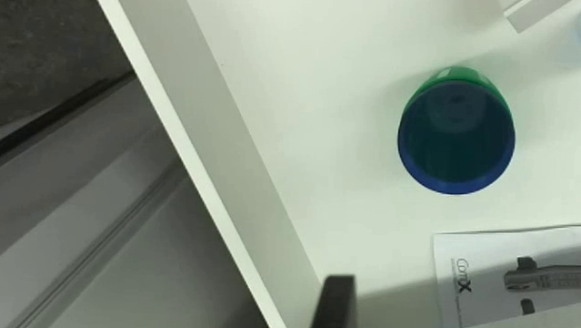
**Taking depth into account, what's the distance between the spot at x=15, y=213 and the spot at x=431, y=220?**
around 13.6 inches

**camera to the spot at x=136, y=200 distance pls**
around 24.3 inches

**What's the depth to the spot at x=183, y=113?**
around 19.4 inches

**Q: distance between the spot at x=425, y=138 and the spot at x=320, y=181?**
around 5.0 inches

**Could you estimate how far the spot at x=15, y=213 is from the camera?**
around 23.4 inches

**The spot at x=320, y=181 — depth?**
around 22.8 inches

**i need the depth for the spot at x=425, y=138**
around 18.9 inches

